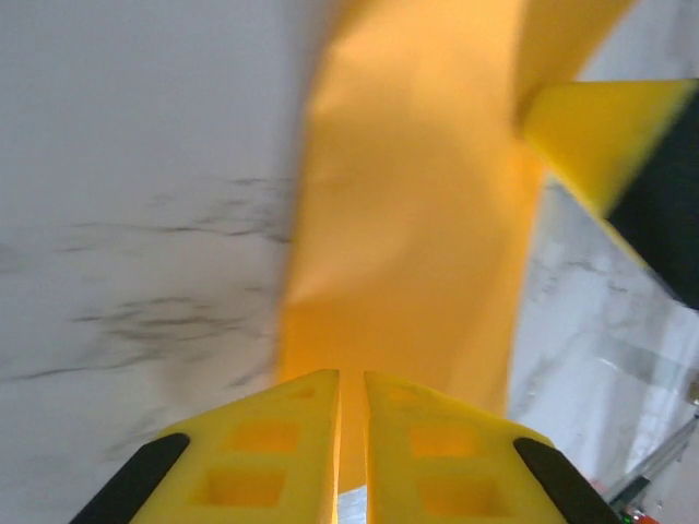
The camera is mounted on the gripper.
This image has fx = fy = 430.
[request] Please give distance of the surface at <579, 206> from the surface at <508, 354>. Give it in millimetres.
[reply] 66 mm
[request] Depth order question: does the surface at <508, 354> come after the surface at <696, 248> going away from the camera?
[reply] yes
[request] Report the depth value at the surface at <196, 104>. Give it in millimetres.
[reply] 73 mm
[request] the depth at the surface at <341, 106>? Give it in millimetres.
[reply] 91 mm
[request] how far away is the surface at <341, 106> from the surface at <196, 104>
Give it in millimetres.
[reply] 31 mm
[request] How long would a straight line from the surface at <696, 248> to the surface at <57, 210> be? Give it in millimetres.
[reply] 136 mm
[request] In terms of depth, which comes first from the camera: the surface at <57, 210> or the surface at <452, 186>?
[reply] the surface at <57, 210>
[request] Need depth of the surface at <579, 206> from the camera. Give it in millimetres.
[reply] 171 mm
